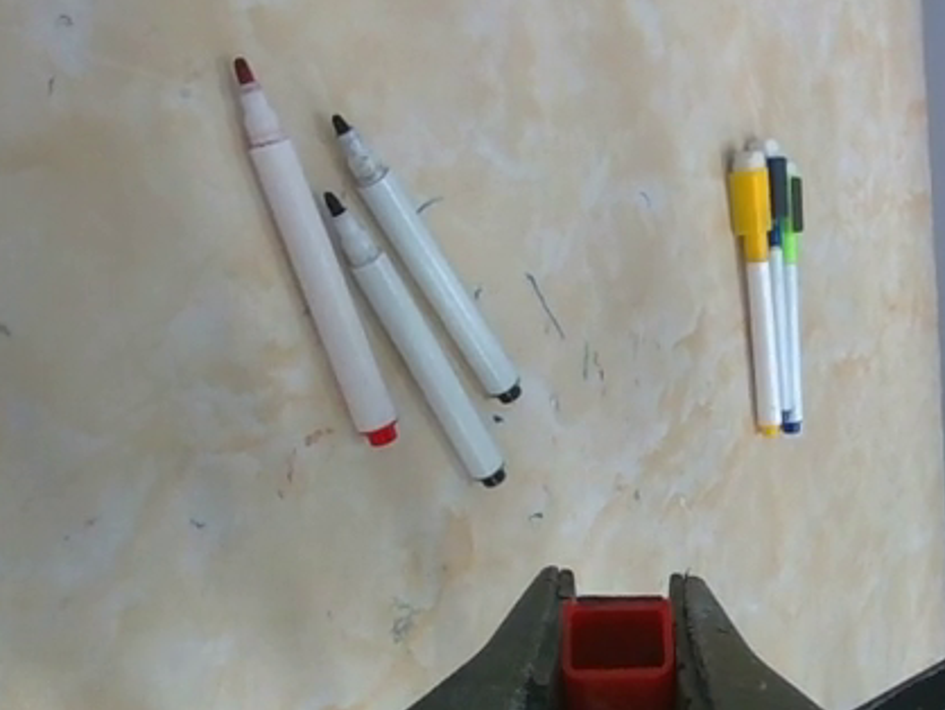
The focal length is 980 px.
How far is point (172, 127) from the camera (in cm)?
19.2
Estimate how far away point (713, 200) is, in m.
0.368
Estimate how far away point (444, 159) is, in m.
0.253
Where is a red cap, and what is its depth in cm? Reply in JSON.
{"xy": [620, 629], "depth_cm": 11.8}
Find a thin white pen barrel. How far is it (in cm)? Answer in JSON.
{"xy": [380, 283], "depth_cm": 23.0}
